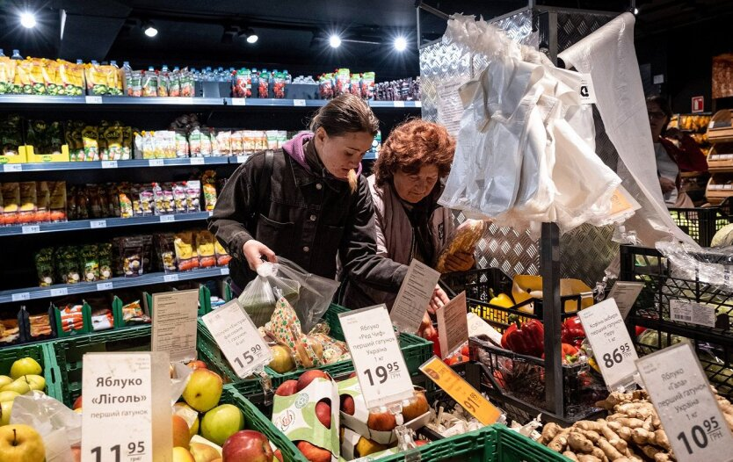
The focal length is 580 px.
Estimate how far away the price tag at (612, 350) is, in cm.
130.9
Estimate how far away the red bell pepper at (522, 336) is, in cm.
153.2
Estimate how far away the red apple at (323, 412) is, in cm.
116.8
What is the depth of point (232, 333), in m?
1.446
